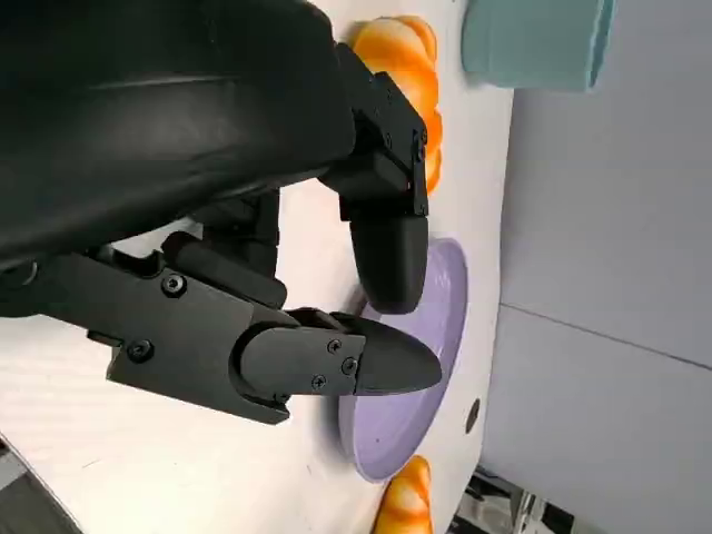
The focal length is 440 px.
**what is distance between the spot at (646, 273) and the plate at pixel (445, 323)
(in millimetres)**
Around 262 millimetres

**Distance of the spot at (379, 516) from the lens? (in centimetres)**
Around 41.9 centimetres

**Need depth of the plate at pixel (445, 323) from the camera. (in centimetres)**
Around 40.6 centimetres

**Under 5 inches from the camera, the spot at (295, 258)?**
Nope

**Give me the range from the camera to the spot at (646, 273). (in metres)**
Around 0.490 metres

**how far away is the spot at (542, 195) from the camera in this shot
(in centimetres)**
Around 52.4 centimetres

